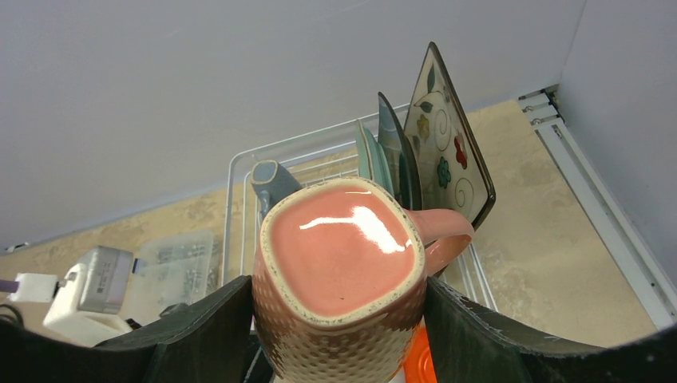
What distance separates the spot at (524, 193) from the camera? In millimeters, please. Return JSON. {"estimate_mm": 497}
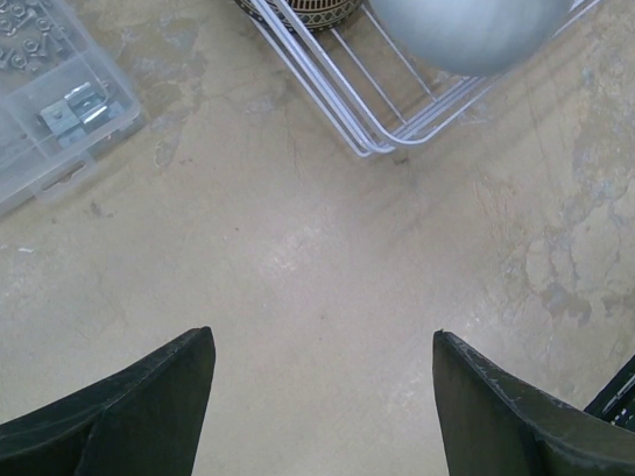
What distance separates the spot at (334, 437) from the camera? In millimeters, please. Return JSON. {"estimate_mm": 370}
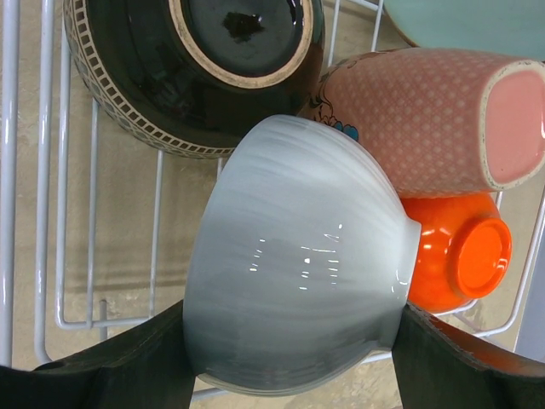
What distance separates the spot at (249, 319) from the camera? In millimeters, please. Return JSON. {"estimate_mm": 102}
